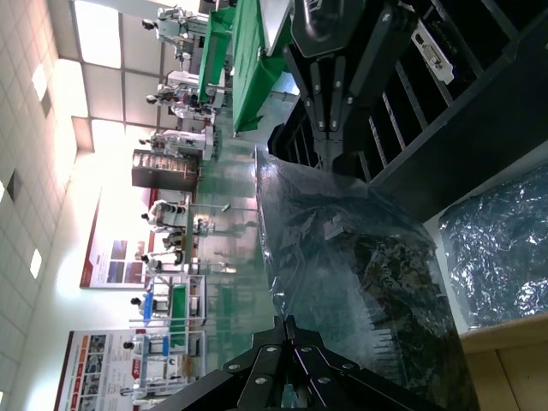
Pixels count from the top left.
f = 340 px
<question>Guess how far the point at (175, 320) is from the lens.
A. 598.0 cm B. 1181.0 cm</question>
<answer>A</answer>
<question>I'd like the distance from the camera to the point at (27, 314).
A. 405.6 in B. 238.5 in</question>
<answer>B</answer>
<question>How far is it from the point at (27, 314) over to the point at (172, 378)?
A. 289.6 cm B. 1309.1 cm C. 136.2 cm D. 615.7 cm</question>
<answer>A</answer>
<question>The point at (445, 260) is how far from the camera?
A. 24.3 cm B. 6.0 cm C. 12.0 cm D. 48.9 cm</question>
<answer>D</answer>
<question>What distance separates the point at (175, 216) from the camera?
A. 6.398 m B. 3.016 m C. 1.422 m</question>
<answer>A</answer>
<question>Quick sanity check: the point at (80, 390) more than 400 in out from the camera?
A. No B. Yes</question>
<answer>A</answer>
